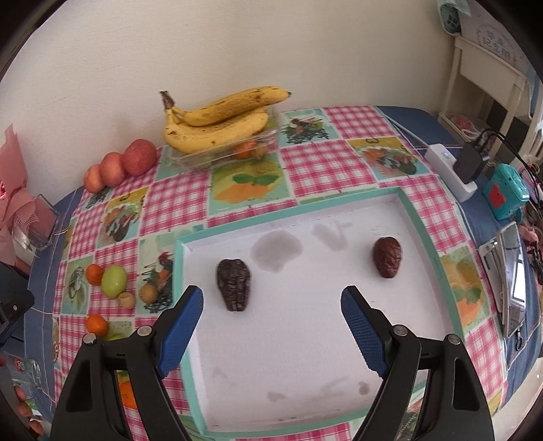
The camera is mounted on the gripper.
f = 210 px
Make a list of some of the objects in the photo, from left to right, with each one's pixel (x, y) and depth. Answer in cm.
red apple: [112, 172], 33.7 cm
green fruit: [114, 279], 22.1 cm
small brown fruit: [126, 300], 21.7 cm
red apple: [140, 156], 33.4 cm
small brown fruit: [148, 293], 21.7 cm
yellow banana: [186, 138], 27.2 cm
dark dried date: [233, 276], 20.2 cm
yellow banana: [235, 104], 27.8 cm
small orange fruit: [243, 150], 28.7 cm
clear plastic container: [257, 146], 28.5 cm
white tray: [291, 362], 17.9 cm
dark dried date: [387, 251], 19.2 cm

